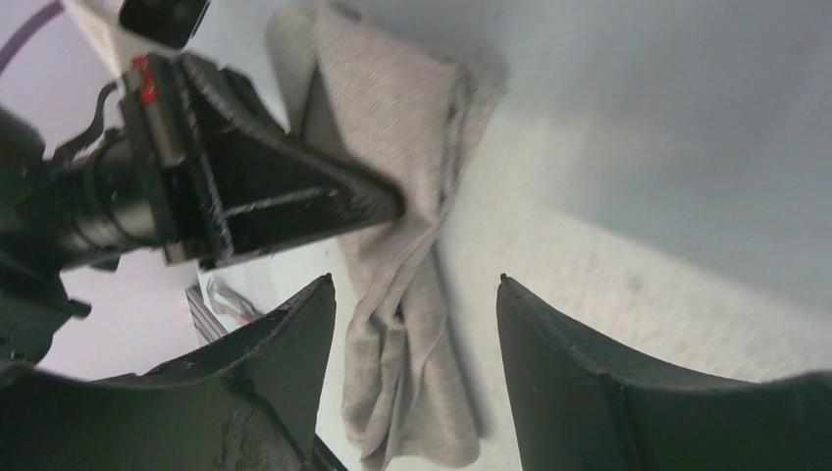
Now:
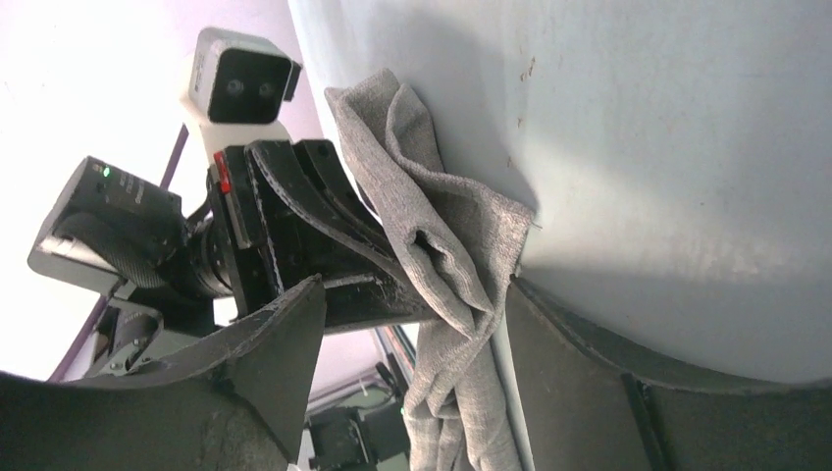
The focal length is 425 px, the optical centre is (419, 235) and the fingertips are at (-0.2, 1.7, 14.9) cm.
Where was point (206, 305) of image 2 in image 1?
[52, 274]
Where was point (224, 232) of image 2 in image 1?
[143, 147]
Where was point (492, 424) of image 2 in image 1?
[439, 319]
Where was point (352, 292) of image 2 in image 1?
[301, 210]
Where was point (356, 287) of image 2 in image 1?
[305, 203]
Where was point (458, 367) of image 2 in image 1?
[410, 268]
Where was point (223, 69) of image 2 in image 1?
out of view
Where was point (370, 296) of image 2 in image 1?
[321, 210]
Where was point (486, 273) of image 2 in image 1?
[451, 159]
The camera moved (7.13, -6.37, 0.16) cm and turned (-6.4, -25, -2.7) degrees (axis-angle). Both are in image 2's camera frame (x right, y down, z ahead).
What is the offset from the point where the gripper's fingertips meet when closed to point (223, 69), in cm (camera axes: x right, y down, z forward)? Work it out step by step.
Same point in image 1: out of view, so can't triangulate
Estimated depth ≈ 20.6 cm
Right of the camera ≈ -9.6 cm
Down from the camera ≈ -8.2 cm
Offset = (right, down, depth) - fingertips = (-9.6, -8.2, 20.6) - (-0.2, 1.7, 14.9) = (-9.4, -9.9, 5.7) cm
Between the fingers? no
